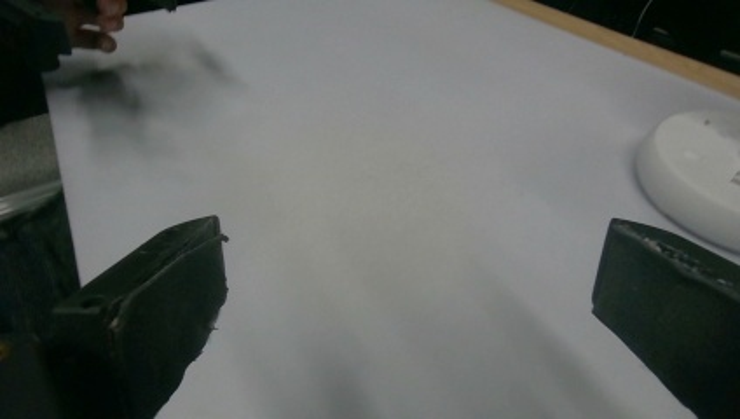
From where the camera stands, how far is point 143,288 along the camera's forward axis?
60 millimetres

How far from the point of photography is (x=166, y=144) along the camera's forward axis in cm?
29.2

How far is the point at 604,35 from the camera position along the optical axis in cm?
45.2

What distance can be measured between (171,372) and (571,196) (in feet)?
0.836

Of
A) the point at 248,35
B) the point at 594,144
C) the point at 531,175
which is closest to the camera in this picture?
the point at 531,175

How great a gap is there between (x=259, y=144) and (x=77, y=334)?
0.822 ft

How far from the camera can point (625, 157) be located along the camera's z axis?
27.8 cm

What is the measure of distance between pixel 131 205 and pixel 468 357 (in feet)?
0.746

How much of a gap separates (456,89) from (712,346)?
31.1 cm

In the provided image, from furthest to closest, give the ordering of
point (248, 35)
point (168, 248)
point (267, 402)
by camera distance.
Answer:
point (248, 35), point (267, 402), point (168, 248)

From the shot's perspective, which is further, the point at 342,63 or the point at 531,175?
the point at 342,63

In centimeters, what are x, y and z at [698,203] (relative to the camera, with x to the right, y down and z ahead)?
(19.0, -0.4, 21.6)

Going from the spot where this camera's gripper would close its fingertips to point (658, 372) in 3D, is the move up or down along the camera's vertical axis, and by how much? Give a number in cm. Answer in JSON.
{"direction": "down", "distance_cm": 2.3}

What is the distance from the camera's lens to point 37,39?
219 millimetres

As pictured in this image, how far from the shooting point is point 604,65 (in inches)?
14.72

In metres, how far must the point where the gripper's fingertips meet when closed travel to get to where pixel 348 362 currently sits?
0.094

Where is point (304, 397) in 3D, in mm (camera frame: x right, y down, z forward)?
(-29, 84, 169)

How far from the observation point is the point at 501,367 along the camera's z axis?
0.581 ft

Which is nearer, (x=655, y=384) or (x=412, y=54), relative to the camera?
(x=655, y=384)

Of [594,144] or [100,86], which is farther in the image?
[100,86]

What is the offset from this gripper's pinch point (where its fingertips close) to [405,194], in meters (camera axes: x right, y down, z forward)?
(0.016, -0.019, 0.142)

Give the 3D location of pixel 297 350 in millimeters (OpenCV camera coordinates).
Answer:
(-34, 68, 183)

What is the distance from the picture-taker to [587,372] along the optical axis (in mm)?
175

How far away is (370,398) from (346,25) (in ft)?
1.324

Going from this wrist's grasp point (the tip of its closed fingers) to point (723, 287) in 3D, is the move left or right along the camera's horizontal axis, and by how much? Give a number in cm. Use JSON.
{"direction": "right", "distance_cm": 4.9}

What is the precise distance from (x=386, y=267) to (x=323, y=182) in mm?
82

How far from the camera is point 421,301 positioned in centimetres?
20.1
